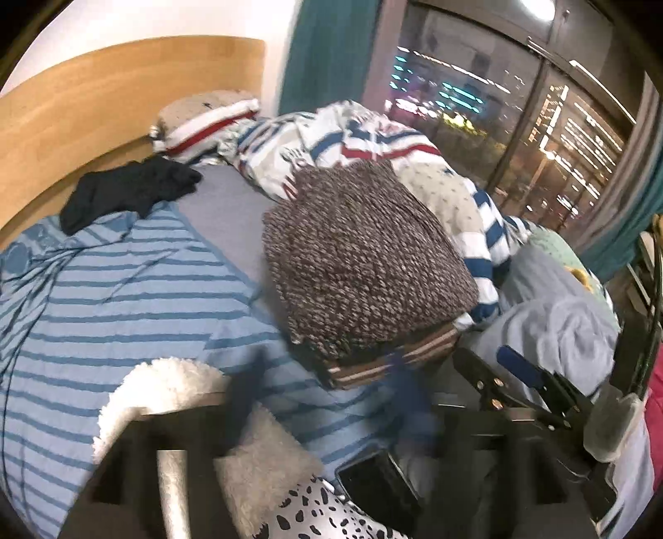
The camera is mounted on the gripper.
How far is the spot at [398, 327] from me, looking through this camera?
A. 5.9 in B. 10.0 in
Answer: B
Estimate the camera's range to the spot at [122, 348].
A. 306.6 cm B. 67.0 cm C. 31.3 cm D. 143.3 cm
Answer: C
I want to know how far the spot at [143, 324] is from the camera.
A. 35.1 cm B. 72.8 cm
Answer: A
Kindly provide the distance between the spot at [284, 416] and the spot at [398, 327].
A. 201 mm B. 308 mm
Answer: A
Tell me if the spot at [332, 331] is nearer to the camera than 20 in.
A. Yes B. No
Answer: A
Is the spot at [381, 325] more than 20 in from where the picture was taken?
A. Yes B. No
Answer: B
